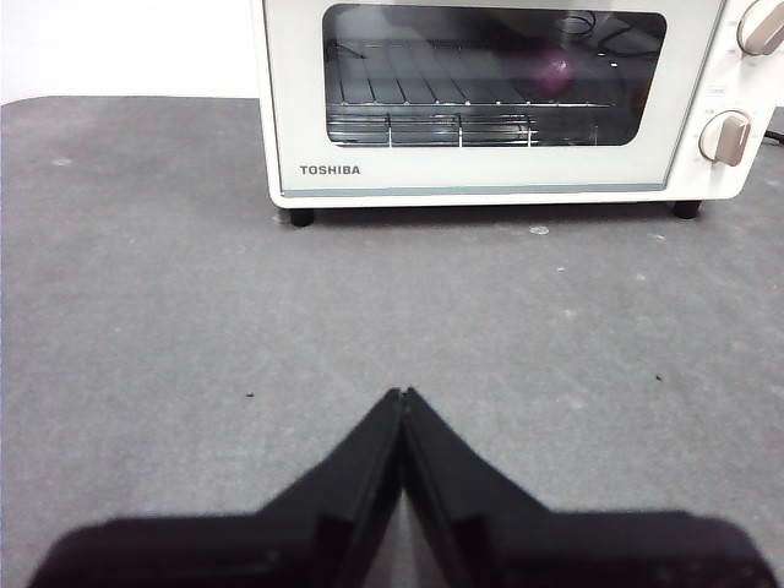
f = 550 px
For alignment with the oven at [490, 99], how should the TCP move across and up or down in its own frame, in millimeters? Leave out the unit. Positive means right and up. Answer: [59, 63]
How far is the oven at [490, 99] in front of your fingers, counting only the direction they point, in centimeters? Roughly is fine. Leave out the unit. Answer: 30
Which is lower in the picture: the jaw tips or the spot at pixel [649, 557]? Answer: the spot at pixel [649, 557]
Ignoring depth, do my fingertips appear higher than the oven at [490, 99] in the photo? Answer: no
